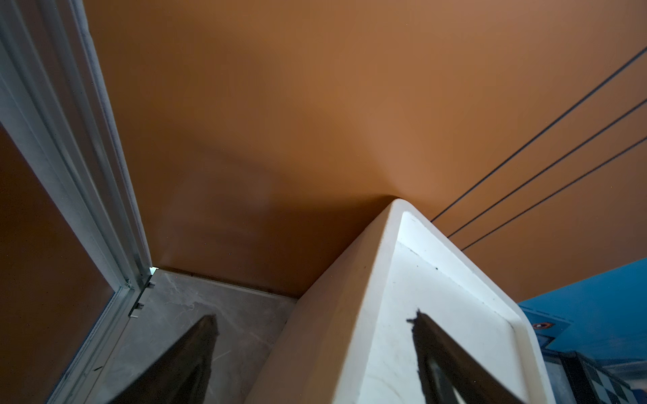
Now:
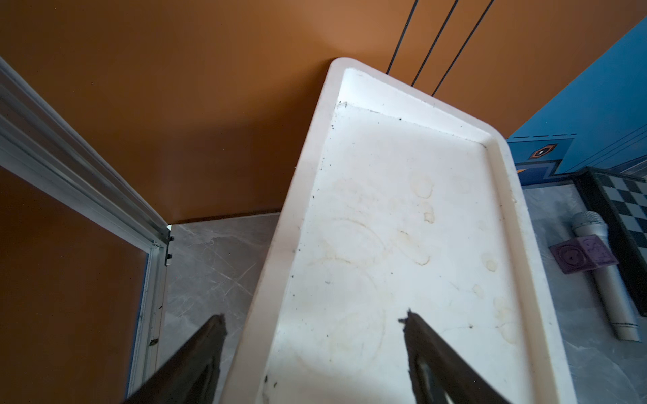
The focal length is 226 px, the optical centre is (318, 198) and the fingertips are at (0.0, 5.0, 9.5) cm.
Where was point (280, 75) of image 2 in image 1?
[337, 190]
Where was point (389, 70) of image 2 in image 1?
[433, 220]
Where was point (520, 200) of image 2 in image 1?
out of view
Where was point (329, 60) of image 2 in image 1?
[388, 197]
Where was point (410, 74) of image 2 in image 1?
[450, 229]
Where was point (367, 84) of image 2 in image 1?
[417, 229]
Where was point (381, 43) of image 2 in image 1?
[435, 199]
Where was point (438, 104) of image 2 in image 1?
[477, 271]
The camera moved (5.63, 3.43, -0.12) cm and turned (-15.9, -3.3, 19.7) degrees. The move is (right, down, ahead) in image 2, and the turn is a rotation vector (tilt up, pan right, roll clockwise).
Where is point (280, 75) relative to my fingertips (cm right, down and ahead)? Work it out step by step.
In image 1: (337, 190)
Lens distortion: small
Without the rotation = (337, 190) rotated by (15.9, 3.3, -19.7) degrees = (336, 117)
Parallax in x = 336 - 280 = 56 px
Pixels from centre = 336 - 318 = 18 px
Depth = (focal length × move right - pixels from centre × move ahead) / parallax = (226 × 5.63 - 18 × (-0.12)) / 56 = (1272.38 - (-2.16)) / 56 = 1274.54 / 56 = 22.8 cm
Right of the camera ≈ -3.8 cm
Down from the camera ≈ -11.6 cm
Offset = (right, down, depth) - fingertips = (-3.8, -11.6, 22.8) - (0.0, 5.0, 9.5) = (-3.8, -16.6, 13.3) cm
Between the fingers? no
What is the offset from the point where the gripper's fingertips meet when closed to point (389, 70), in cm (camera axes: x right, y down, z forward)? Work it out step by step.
In image 1: (433, 220)
Lens distortion: small
Without the rotation = (433, 220) rotated by (15.9, 3.3, -19.7) degrees = (444, 112)
Parallax in x = 444 - 389 = 55 px
Pixels from centre = 444 - 318 = 126 px
Depth = (focal length × move right - pixels from centre × move ahead) / parallax = (226 × 5.63 - 126 × (-0.12)) / 55 = (1272.38 - (-15.12)) / 55 = 1287.5 / 55 = 23.4 cm
Right of the camera ≈ 7.4 cm
Down from the camera ≈ -12.3 cm
Offset = (right, down, depth) - fingertips = (7.4, -12.3, 23.4) - (0.0, 5.0, 9.5) = (7.4, -17.3, 13.9) cm
Between the fingers? no
